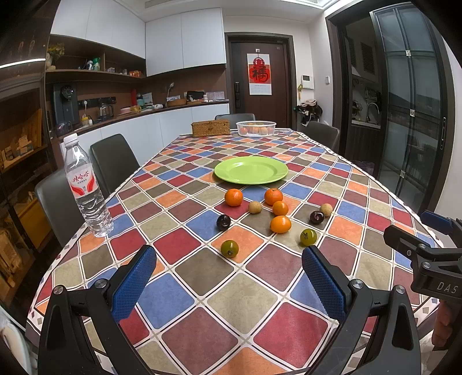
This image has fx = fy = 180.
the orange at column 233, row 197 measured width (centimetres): 3.7
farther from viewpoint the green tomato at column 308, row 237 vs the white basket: white basket
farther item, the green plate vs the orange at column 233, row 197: green plate
